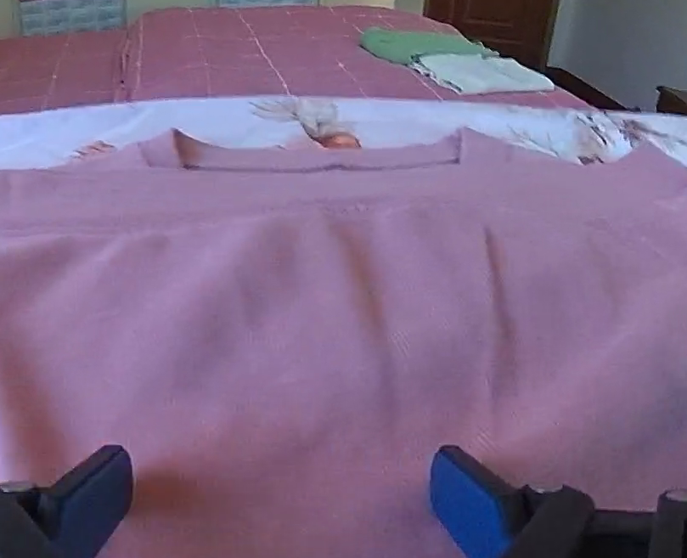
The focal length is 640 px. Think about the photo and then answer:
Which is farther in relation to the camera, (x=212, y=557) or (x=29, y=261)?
(x=29, y=261)

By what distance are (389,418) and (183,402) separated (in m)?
0.062

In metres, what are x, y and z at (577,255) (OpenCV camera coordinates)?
(0.103, -0.011, 0.266)

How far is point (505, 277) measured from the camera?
0.805 feet

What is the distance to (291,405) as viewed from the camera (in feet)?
0.610

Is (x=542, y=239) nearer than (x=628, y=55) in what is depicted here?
Yes

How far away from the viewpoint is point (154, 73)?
121.0 centimetres

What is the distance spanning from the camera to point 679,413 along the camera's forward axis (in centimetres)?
20.2

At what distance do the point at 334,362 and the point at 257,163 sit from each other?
15.6 cm

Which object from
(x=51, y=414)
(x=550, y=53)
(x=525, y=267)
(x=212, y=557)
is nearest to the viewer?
(x=212, y=557)

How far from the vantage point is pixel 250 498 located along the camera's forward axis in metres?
0.159

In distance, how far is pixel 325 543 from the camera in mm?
151

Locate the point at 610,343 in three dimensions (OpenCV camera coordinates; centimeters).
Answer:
(10.3, 2.4, 22.9)

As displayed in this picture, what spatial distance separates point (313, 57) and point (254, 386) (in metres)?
1.270

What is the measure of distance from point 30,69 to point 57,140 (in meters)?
1.263

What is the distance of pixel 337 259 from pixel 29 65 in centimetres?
148.3

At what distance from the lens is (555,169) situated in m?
0.353

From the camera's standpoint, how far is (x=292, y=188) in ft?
0.975

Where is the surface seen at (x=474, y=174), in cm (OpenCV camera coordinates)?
(7.1, -5.6, 33.5)

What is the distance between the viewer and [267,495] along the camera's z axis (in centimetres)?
16.0

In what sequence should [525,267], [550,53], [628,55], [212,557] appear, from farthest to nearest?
[550,53]
[628,55]
[525,267]
[212,557]

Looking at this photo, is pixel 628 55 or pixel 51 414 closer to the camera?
pixel 51 414

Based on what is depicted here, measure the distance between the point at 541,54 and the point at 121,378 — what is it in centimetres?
351.7
